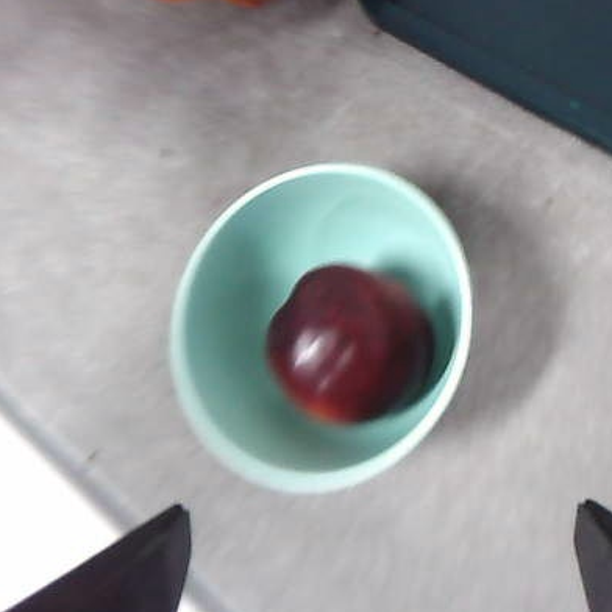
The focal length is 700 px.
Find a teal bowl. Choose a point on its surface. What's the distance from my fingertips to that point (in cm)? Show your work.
Where the fingertips would meet: pixel (387, 526), depth ≈ 12.3 cm
Teal bowl: pixel (323, 214), depth ≈ 29.6 cm
Ahead = object depth - fingertip depth = 29.6 - 12.3 = 17.3 cm
Right of the fingertips ≈ -2.6 cm
Down from the fingertips ≈ -9.0 cm
Straight-line distance = √(ahead² + right² + down²) = √(17.3² + (-2.6)² + (-9.0)²) = 19.7 cm
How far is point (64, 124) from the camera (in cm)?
38.8
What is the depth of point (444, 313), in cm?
29.0
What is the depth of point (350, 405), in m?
0.262
